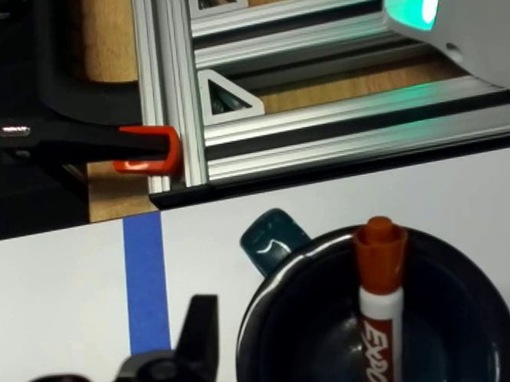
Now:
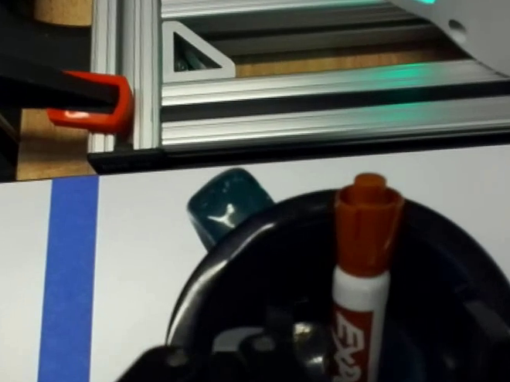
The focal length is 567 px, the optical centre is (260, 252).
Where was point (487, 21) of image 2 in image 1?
[479, 45]
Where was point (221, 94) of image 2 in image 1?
[254, 130]
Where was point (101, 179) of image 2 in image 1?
[162, 214]
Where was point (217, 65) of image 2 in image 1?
[248, 104]
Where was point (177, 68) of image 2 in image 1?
[214, 110]
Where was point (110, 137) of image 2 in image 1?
[166, 178]
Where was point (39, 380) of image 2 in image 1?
out of view
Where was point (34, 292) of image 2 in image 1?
[121, 314]
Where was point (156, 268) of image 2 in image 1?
[217, 285]
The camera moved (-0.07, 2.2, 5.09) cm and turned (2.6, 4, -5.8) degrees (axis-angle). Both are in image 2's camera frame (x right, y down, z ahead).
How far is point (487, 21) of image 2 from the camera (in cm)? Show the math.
Same point in image 1: (479, 45)
Lens distortion: small
Without the rotation = (479, 45) rotated by (-2.6, -4, 5.8) degrees = (449, 99)
Disparity in y = 99 − 21 = 78 px
Pixels from centre = 99 − 252 = -153 px
Depth = (focal length × move down − pixels from centre × move ahead) ÷ disparity = (567 × 2.2 − (-153) × 5.09) ÷ 78 = (1247.4 − (-778.77)) ÷ 78 = 2026.17 ÷ 78 = 26.0 cm
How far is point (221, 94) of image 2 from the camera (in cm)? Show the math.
Same point in image 1: (254, 130)
Lens distortion: small
Without the rotation = (254, 130) rotated by (-2.6, -4, 5.8) degrees = (226, 154)
Disparity in y = 154 − 94 = 60 px
Pixels from centre = 154 − 252 = -98 px
Depth = (focal length × move down − pixels from centre × move ahead) ÷ disparity = (567 × 2.2 − (-98) × 5.09) ÷ 60 = (1247.4 − (-498.82)) ÷ 60 = 1746.22 ÷ 60 = 29.1 cm
